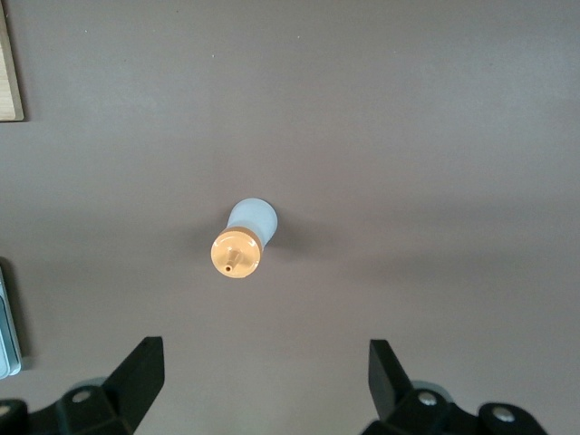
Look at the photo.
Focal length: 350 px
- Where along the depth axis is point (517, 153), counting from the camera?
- approx. 493 millimetres
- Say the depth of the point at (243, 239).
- approx. 369 millimetres
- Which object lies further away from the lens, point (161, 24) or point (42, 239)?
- point (42, 239)
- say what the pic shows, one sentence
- A small light blue bottle with an orange-yellow cap on a plain grey surface, with two black gripper fingers at the bottom and parts of other objects at the left edge.
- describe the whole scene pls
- The camera looks down at a mostly empty grey surface with a pale blue and orange-yellow bottle near the middle. Black gripper fingers come in from the bottom left and bottom right. At the left edge, a light wood-coloured piece and a light blue object are partly cut off.
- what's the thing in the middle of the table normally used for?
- It looks like a small bottle, normally used for holding and dispensing its contents.
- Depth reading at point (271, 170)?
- approx. 507 millimetres
